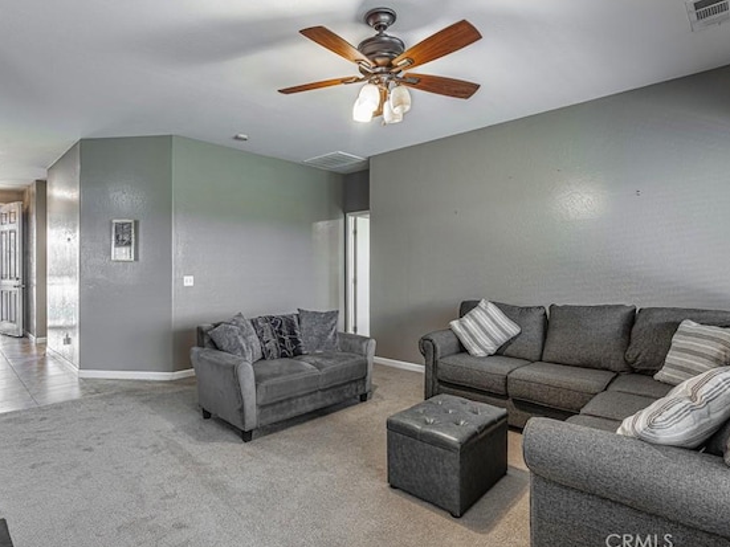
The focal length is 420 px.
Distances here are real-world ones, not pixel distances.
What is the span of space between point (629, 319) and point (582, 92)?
196 cm

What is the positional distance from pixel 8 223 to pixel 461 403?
868 cm

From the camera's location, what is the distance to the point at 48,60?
2862 mm

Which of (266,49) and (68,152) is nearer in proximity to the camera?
(266,49)

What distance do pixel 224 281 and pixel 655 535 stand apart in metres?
4.72

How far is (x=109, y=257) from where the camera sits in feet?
15.7

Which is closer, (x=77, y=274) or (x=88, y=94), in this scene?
(x=88, y=94)

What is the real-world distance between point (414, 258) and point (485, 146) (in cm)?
151

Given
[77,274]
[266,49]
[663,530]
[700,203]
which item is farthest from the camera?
[77,274]

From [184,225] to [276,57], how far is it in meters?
2.61

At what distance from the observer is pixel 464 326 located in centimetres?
394

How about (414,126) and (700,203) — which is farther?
(414,126)

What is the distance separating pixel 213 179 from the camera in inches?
201

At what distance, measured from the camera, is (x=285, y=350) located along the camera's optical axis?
12.5ft

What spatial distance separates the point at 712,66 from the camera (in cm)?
327

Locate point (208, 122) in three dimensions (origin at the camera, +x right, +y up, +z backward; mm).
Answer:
(-1639, 1578, -4280)

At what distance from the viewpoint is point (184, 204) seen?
4.83m

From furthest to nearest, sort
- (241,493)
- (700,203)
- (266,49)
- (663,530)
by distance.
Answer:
1. (700,203)
2. (266,49)
3. (241,493)
4. (663,530)

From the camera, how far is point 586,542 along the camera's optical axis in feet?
5.16

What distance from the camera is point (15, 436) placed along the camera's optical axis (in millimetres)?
3059

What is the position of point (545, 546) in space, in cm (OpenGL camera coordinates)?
(69, -106, -165)

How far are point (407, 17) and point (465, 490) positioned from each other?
2695mm

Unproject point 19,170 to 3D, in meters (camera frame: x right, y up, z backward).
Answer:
(-5.30, 1.58, -6.15)
